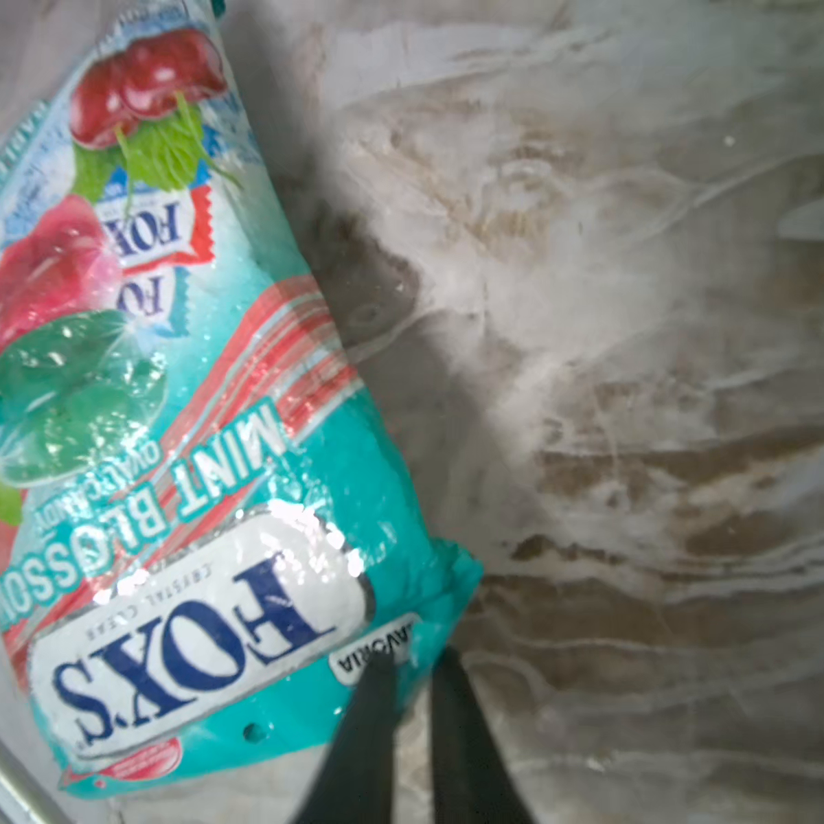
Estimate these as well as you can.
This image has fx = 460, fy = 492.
Compute the distance from the fingertips to the teal candy bag at x=201, y=547. No need to be exact. -> 49 mm
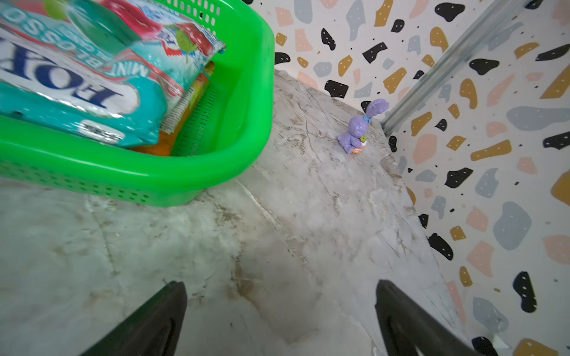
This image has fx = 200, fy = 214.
Compute the distance from the fingertips to the orange bag at x=173, y=121. No need to be exact. -> 152 mm
